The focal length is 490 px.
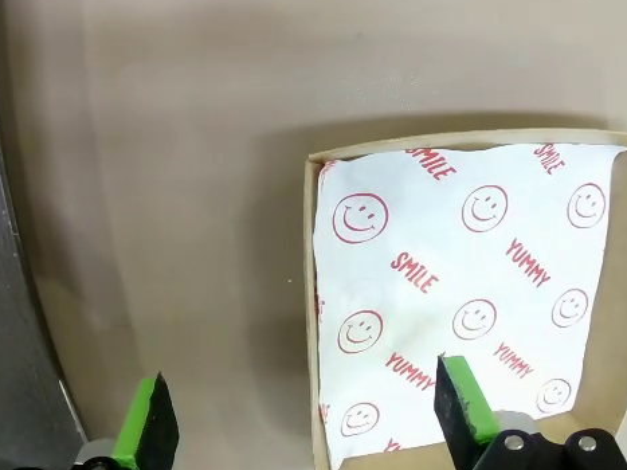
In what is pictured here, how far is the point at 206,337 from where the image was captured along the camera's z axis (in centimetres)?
16.9

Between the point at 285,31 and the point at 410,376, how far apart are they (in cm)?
13.4

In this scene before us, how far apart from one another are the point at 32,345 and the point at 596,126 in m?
0.226

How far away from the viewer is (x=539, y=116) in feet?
0.499

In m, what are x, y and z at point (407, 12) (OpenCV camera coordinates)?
(0.029, -0.068, 0.137)

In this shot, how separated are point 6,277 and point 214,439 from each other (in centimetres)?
10.4

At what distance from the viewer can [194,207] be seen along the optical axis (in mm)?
152

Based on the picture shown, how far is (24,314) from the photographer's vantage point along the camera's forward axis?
6.10 inches

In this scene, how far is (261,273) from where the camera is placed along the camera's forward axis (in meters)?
0.162

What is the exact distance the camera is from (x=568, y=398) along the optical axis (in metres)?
0.198

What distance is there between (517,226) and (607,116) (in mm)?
55

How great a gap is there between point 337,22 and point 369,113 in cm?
3.0

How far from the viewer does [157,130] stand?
0.143 meters

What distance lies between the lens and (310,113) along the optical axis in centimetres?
14.6

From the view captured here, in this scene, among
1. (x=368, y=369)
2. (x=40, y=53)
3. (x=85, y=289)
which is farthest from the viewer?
(x=368, y=369)

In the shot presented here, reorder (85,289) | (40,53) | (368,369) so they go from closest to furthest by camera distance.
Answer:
(40,53)
(85,289)
(368,369)

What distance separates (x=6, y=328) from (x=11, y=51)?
10.0 cm

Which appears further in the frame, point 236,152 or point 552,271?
point 552,271

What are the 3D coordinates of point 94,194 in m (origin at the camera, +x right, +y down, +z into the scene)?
(-0.071, -0.013, 0.147)

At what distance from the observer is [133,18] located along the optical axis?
0.130 m

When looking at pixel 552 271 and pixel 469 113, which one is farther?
pixel 552 271

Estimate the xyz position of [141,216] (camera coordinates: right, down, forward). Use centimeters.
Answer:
(-5.6, -0.6, 15.1)
